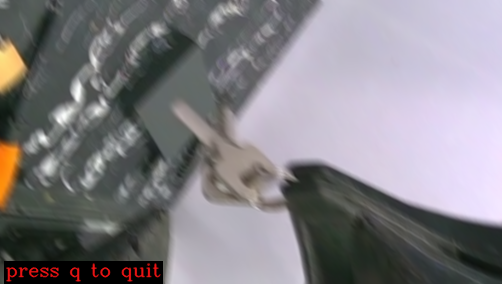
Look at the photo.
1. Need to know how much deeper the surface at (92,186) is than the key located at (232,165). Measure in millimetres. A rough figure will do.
Roughly 442 mm farther from the camera.
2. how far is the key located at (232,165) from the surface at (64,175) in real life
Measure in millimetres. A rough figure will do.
Close to 431 mm.
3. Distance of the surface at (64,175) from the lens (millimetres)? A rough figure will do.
559 mm from the camera.
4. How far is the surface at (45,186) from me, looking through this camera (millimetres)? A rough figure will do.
That's 541 mm.
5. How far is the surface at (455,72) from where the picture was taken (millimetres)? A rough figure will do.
It's 822 mm away.
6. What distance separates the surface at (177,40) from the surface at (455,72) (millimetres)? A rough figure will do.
roughly 473 mm
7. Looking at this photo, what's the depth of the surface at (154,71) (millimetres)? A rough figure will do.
Maybe 563 mm.
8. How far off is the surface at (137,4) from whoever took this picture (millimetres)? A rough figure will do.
Close to 493 mm.
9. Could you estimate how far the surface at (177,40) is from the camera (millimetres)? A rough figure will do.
Roughly 576 mm from the viewpoint.
